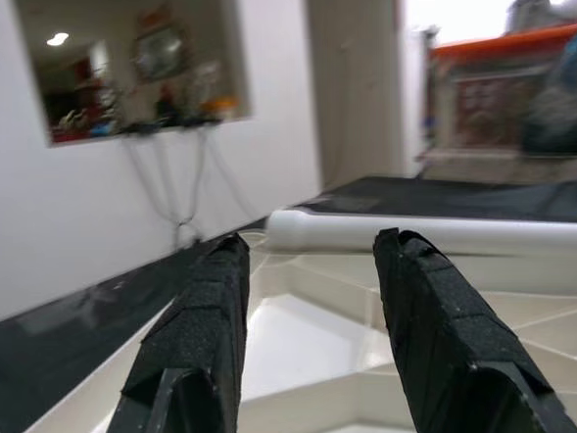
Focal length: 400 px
[request] Give me the depth of the spot at <330, 360>. Answer in mm. No need to be exact.
[reply] 276
[request] Give me the depth of the spot at <476, 62>. Answer in mm. No need to be exact.
[reply] 989
[request] Give me the depth of the spot at <152, 285>. Answer in mm. No need to be exact.
[reply] 452
[request] Give me the depth of the spot at <223, 330>. Answer in mm. No need to be exact.
[reply] 66
[request] Give me the depth of the spot at <415, 388>. Answer in mm. No need to be exact.
[reply] 76
[request] Give me the depth of the spot at <207, 346>. Answer in mm. No need to be exact.
[reply] 62
